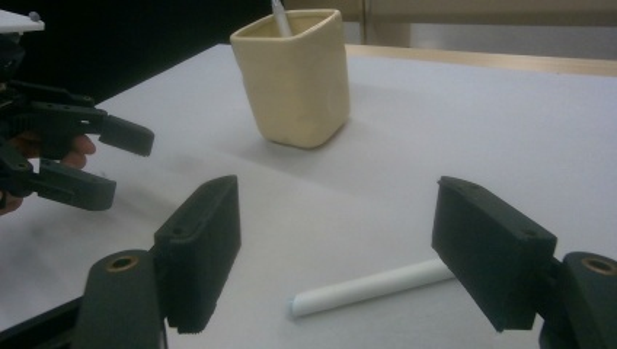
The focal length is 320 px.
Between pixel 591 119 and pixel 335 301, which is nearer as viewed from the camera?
pixel 335 301

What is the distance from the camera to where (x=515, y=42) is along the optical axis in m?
1.44

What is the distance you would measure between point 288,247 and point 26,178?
0.533 feet

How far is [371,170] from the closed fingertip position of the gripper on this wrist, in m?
0.17

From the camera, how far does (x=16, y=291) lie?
24.1 centimetres

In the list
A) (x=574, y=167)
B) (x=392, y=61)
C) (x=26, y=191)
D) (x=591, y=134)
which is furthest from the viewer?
(x=392, y=61)

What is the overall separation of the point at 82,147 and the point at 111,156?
127 millimetres

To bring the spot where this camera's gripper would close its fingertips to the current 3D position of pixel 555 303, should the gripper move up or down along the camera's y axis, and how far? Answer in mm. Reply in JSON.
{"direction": "down", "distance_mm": 18}

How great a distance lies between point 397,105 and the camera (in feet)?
1.17

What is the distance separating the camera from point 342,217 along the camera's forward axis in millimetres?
243

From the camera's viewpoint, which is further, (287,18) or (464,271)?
(287,18)

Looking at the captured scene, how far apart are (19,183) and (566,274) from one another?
0.24 metres

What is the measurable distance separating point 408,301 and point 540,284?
0.12 m

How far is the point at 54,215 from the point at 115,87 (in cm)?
51.1

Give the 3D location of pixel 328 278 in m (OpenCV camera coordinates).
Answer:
(0.014, 0.067, 0.206)

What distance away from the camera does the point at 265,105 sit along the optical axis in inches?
11.75

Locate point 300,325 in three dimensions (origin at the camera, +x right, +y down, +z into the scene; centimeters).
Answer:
(-0.4, 8.8, 18.5)

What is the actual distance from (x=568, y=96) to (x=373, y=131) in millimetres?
198

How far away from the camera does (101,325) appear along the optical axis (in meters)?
0.05

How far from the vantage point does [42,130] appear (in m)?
0.23

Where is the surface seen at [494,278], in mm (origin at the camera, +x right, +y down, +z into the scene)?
(45, 25, 76)

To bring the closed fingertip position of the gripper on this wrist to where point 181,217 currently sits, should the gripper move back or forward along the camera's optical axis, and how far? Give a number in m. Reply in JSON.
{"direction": "back", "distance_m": 0.037}

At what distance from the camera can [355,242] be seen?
0.735 feet

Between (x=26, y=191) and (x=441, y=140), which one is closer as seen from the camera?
(x=26, y=191)

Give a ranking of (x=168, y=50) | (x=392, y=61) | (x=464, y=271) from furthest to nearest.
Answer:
(x=168, y=50)
(x=392, y=61)
(x=464, y=271)

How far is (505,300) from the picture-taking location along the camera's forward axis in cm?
7.2

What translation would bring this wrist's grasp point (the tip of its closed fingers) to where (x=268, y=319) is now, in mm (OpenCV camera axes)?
(-33, 79, 79)
